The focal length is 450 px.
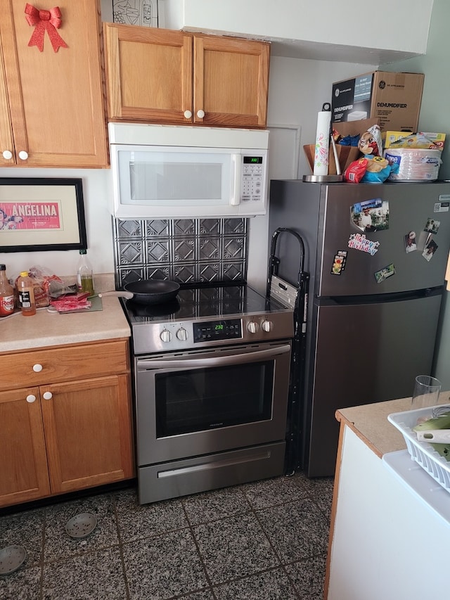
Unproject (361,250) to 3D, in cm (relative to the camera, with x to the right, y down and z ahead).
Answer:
(63, -23, 208)

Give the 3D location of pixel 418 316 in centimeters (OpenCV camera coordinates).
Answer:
(99, 9, 231)

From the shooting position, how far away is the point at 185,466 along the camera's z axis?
222 cm

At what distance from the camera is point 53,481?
2076mm

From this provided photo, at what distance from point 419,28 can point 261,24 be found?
86cm

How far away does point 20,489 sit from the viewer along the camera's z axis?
204cm

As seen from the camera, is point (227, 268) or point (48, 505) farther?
point (227, 268)

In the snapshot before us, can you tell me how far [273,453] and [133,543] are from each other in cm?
81

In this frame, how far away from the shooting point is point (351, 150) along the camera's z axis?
2.20 m

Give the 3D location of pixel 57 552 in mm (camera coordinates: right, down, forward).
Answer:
(-715, 1076, 1927)

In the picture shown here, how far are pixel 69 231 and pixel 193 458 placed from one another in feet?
4.34

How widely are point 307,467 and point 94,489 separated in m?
1.09

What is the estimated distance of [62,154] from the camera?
1982 millimetres

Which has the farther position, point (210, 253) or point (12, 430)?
point (210, 253)

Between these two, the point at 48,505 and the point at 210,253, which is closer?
the point at 48,505

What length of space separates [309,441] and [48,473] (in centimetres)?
127

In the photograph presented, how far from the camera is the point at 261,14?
2006 millimetres

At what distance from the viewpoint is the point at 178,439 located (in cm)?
216

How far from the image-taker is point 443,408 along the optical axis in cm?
126

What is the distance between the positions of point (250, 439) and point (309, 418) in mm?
316

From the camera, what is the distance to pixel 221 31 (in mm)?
1979
